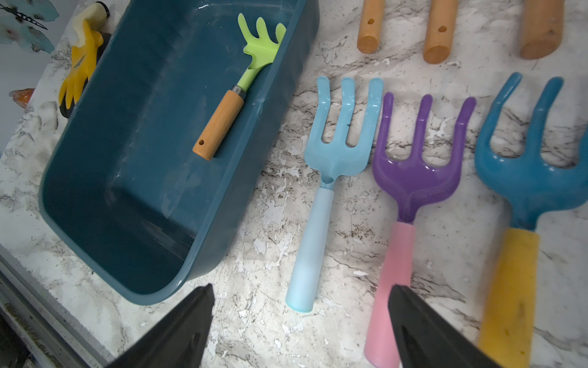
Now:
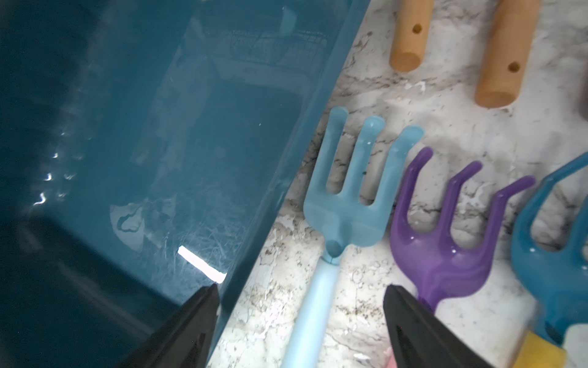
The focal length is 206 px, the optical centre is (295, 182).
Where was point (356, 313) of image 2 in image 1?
[352, 235]
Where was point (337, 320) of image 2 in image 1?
[337, 243]
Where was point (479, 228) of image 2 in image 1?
[447, 153]
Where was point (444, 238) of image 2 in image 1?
[416, 161]
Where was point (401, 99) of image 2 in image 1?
[372, 73]
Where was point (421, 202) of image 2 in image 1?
[396, 141]
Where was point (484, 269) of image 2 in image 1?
[454, 178]
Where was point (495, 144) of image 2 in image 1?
[449, 89]
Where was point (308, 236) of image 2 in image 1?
[310, 179]
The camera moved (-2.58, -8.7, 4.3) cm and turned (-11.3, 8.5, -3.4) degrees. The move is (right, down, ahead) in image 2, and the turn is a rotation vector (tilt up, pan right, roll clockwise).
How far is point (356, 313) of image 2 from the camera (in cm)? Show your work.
Match in image 1: (352, 235)
Lens distortion: small, but non-square pixels can throw off triangulation
Depth by eye ≈ 16.3 cm
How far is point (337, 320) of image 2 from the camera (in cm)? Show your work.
Match in image 1: (337, 243)
Lens distortion: small, but non-square pixels can throw off triangulation
Depth by eye ≈ 16.5 cm
